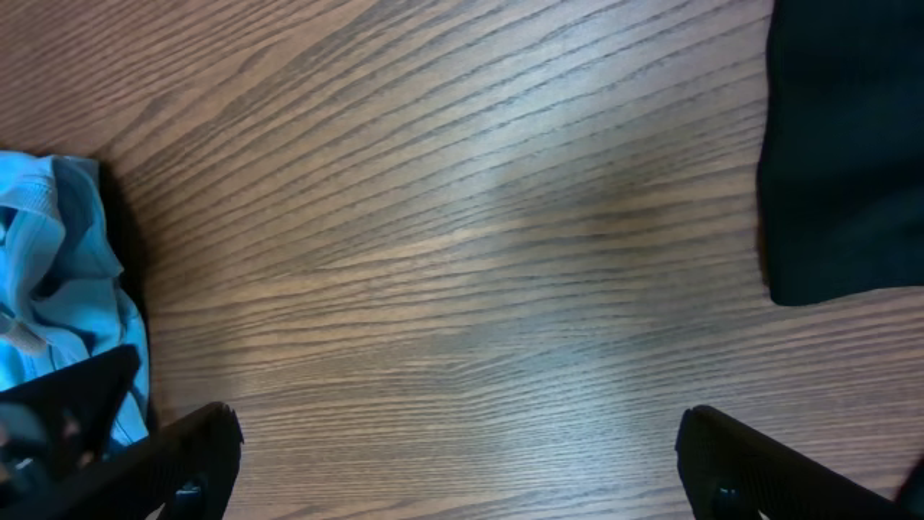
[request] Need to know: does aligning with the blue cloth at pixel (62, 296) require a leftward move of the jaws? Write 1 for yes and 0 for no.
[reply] 1
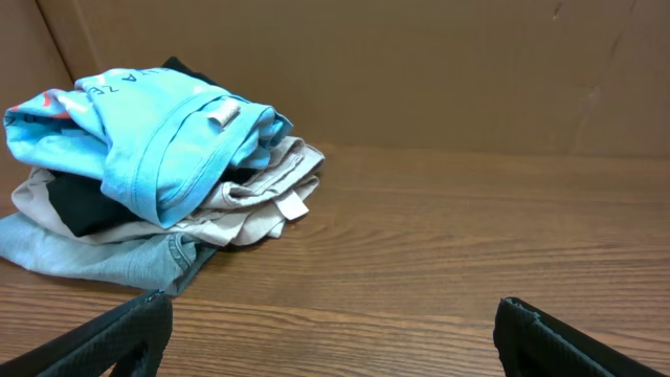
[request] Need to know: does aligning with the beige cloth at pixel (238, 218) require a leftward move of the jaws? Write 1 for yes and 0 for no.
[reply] 1
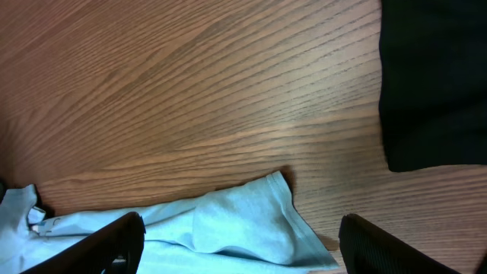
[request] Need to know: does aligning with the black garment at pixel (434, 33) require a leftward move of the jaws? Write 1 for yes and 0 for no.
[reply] 0
